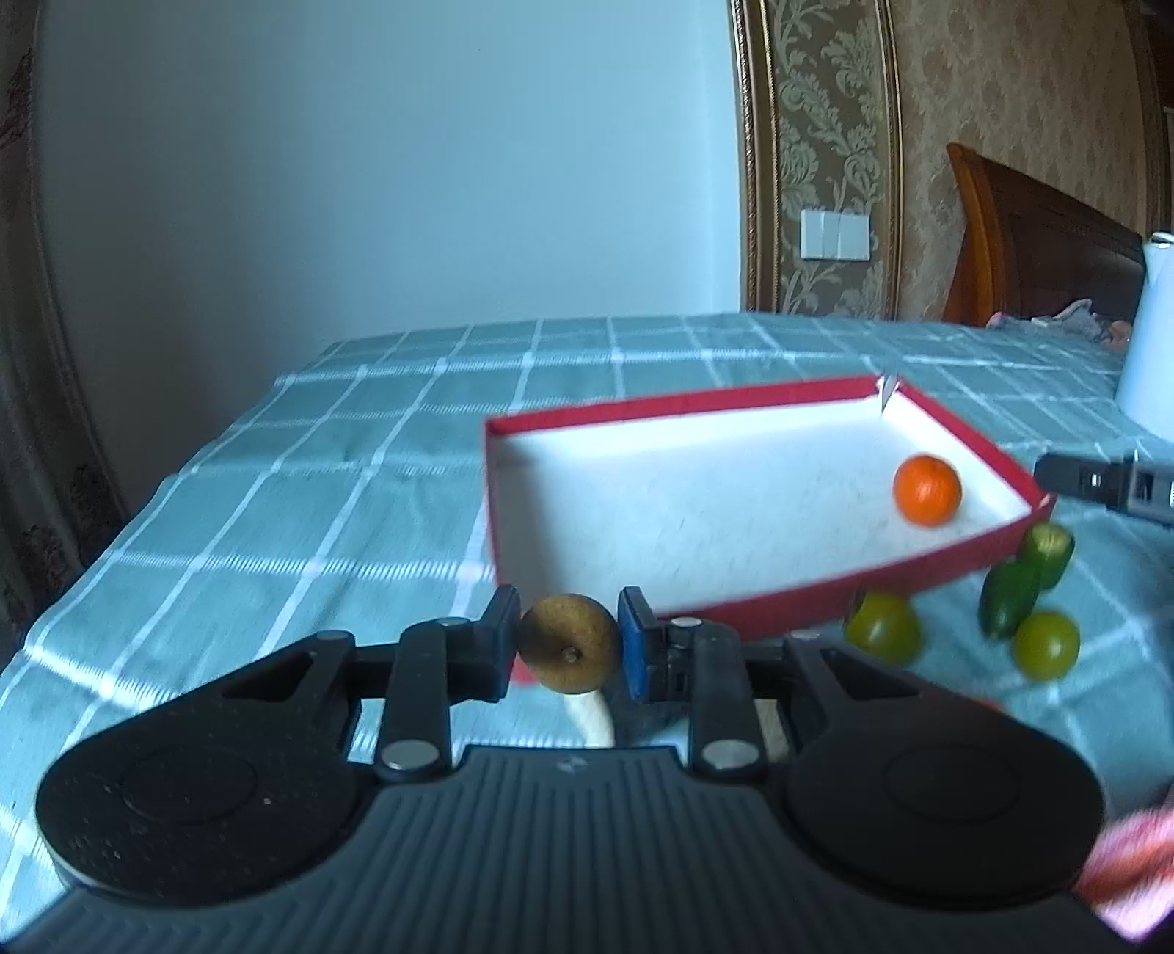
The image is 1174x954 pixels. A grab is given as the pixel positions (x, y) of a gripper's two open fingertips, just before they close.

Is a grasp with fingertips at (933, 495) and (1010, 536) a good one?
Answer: No

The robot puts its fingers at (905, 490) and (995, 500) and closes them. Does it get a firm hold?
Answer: No

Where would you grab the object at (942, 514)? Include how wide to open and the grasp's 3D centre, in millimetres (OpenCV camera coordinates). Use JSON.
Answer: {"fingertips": [[867, 495], [977, 514]], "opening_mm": 72, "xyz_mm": [200, 22, 265]}

